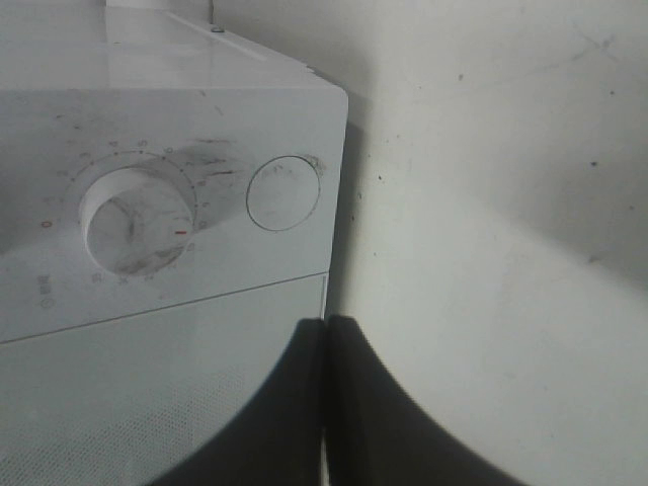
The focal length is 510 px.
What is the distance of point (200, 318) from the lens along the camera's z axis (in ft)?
0.756

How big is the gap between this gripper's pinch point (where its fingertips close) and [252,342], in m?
0.140

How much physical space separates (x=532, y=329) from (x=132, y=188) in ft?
0.471

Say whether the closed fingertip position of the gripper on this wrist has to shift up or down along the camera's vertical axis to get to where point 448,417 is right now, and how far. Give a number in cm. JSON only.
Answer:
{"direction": "down", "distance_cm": 5.1}

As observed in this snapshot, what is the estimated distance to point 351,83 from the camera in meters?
0.248

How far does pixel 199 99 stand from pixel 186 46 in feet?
0.305

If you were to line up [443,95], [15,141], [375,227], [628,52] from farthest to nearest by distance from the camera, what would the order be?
[375,227], [443,95], [15,141], [628,52]

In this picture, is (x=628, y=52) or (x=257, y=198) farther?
(x=257, y=198)

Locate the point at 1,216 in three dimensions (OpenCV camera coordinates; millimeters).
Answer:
(-109, -2, 172)

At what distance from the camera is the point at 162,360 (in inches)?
9.07

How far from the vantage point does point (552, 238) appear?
16.0 centimetres

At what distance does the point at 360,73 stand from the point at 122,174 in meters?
0.120

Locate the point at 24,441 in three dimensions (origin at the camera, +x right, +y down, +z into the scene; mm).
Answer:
(-125, 92, 214)

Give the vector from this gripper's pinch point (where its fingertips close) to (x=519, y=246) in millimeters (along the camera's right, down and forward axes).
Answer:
(66, -23, 51)

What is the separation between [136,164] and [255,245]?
0.064m

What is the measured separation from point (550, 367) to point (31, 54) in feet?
0.741

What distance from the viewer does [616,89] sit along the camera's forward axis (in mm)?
137

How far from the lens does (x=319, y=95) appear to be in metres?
0.213

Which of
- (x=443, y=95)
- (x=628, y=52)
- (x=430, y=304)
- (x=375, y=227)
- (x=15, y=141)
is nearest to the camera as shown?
(x=628, y=52)

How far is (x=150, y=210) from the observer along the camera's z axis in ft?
0.587

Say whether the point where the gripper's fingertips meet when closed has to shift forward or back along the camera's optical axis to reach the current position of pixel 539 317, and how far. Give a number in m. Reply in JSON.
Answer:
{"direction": "forward", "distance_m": 0.048}

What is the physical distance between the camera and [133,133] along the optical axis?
0.596ft

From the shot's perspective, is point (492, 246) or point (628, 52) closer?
point (628, 52)

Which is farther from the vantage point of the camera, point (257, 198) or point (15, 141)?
point (257, 198)

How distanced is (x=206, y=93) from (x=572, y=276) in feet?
0.460

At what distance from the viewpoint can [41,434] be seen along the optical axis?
0.709 feet

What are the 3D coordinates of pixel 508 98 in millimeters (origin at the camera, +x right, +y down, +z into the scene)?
(61, -41, 168)
